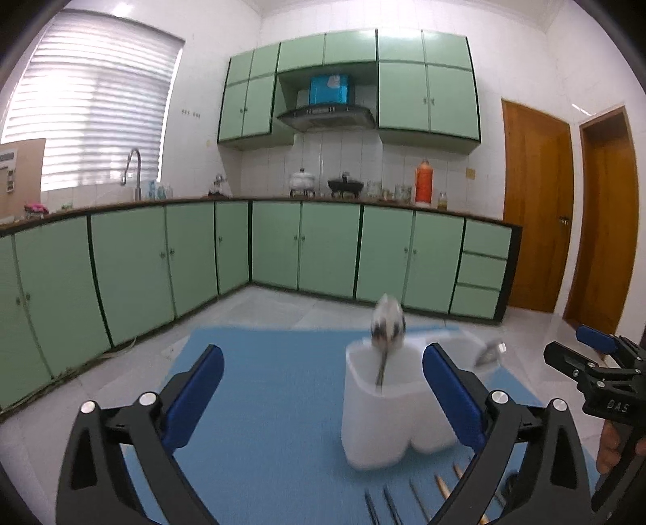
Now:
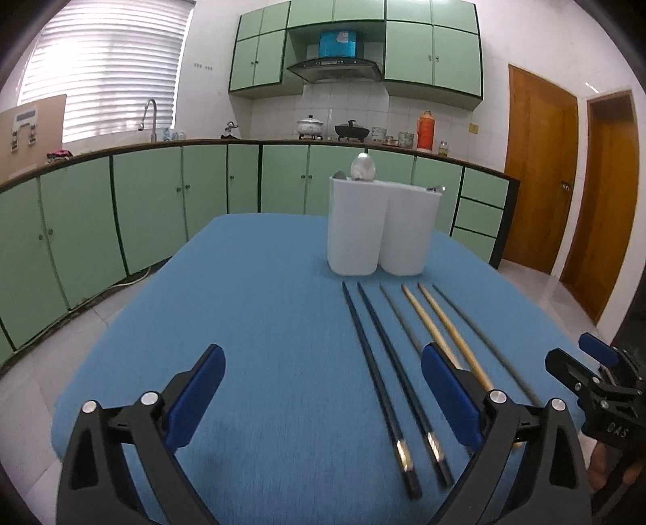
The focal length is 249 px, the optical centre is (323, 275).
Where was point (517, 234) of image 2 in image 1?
[519, 278]
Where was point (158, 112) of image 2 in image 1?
[143, 163]
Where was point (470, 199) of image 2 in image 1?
[472, 253]
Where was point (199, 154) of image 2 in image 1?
[184, 214]
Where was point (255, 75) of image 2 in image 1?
[244, 124]
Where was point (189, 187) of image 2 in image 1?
[174, 252]
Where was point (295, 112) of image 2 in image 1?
[286, 165]
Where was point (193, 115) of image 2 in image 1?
[180, 167]
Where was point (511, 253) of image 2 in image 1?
[514, 299]
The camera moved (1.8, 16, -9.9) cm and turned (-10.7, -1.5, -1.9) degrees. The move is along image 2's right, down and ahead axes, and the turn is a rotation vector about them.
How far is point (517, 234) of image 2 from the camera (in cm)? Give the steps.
In image 1: (519, 278)
Lens distortion: too large to triangulate
Estimated depth ~ 186.4 cm
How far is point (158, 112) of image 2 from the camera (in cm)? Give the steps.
In image 1: (143, 163)
Lens distortion: too large to triangulate
Estimated depth ~ 130.7 cm
